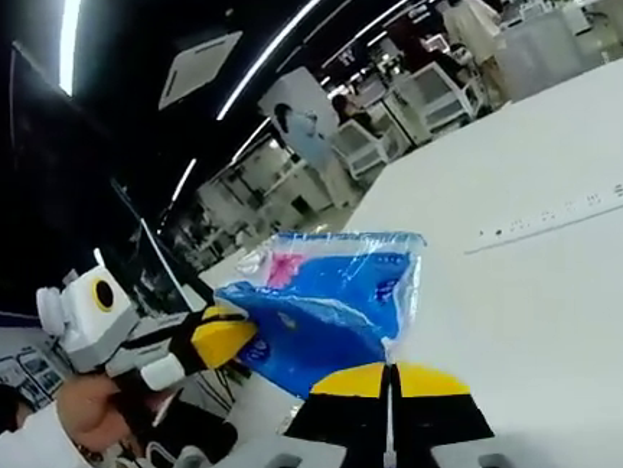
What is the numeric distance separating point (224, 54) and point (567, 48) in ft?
10.832

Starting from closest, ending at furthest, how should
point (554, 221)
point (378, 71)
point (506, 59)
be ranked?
point (554, 221) → point (506, 59) → point (378, 71)

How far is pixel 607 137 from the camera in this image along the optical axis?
30.9 cm

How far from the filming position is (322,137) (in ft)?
11.174

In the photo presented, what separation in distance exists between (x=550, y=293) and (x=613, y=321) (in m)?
0.089

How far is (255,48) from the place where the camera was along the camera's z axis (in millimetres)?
3742

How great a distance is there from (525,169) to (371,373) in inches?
20.87

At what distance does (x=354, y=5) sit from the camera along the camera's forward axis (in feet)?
14.131

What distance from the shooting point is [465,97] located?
200.9 centimetres

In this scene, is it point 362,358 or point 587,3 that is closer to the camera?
point 362,358

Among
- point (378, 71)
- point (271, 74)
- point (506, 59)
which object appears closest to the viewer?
point (506, 59)

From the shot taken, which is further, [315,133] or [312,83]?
[312,83]

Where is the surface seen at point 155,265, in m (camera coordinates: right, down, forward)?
(-0.354, 0.069, 0.613)

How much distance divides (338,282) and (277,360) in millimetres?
74

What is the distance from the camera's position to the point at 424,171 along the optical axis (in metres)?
0.804

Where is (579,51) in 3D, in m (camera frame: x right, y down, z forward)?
(1.103, -0.821, 0.750)

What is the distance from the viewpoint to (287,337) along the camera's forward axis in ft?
0.590

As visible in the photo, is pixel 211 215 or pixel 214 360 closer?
pixel 214 360

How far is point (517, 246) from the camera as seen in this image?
344 millimetres

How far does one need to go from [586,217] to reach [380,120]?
332.7 cm

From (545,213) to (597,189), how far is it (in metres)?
0.090

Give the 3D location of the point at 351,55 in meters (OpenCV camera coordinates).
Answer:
(0.359, -2.040, 3.052)

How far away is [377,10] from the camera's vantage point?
4231mm
